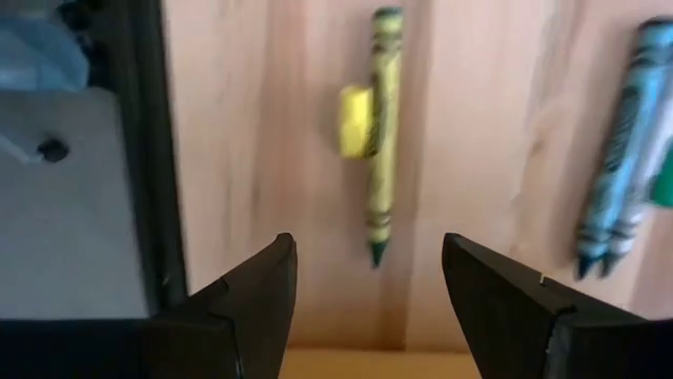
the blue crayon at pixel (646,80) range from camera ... 109 mm
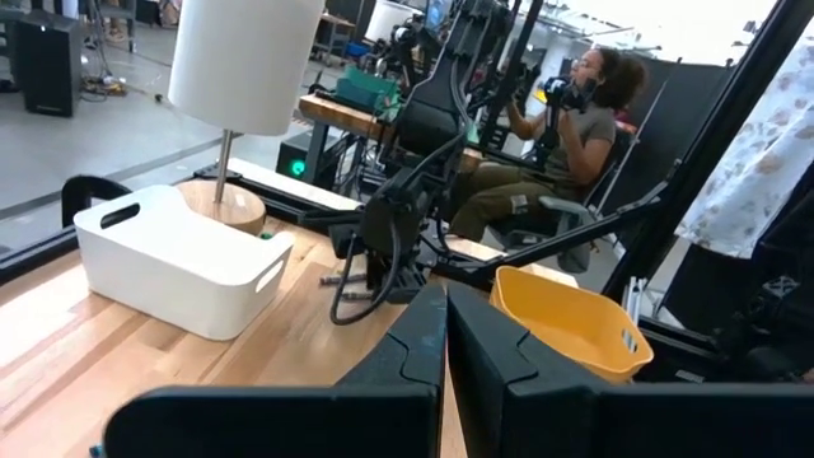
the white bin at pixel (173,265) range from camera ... 396 mm
